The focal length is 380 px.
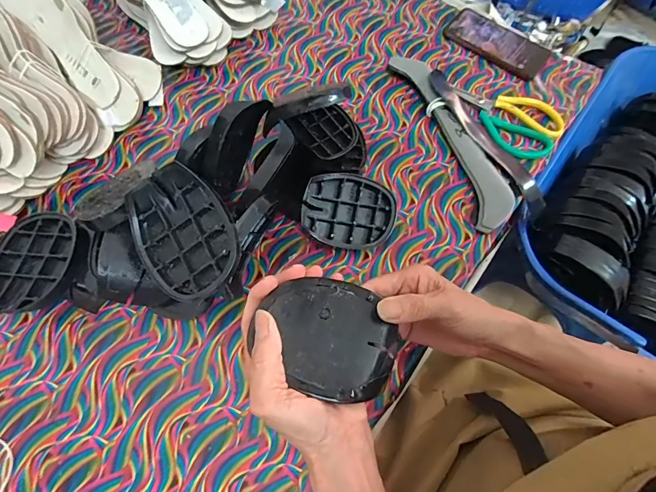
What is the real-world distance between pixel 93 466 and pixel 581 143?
97.3 cm

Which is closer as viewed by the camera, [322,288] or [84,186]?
[322,288]

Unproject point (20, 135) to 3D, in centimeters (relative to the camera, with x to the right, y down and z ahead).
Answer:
(-33.9, -12.2, 42.0)

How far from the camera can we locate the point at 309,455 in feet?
0.86

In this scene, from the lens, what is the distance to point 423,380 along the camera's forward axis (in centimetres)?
49.2

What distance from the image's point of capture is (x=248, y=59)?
1.993ft

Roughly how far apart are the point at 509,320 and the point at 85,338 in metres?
0.43

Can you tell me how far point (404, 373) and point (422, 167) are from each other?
0.909 feet

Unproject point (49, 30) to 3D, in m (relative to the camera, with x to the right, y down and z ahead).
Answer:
(-0.386, -0.298, 0.527)

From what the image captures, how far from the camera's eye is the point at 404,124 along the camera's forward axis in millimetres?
552

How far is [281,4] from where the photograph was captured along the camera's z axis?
0.62 meters

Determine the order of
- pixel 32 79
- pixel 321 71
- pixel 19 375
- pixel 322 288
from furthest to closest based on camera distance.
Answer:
pixel 321 71 → pixel 32 79 → pixel 19 375 → pixel 322 288

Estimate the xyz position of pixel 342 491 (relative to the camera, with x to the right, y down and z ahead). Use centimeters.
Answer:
(1.0, 17.3, 26.9)

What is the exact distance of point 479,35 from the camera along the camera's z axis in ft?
2.07

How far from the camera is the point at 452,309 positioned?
12.14 inches

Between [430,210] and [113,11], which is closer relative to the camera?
[430,210]

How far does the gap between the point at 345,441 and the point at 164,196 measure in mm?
269

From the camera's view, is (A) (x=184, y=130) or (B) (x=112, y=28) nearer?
(A) (x=184, y=130)

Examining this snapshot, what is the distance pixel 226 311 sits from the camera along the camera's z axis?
1.404 feet

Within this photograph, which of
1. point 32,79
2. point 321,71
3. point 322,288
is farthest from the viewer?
point 321,71

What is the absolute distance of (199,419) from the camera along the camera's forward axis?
15.09 inches

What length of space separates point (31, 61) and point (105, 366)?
0.38 meters

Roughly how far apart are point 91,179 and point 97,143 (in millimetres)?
49
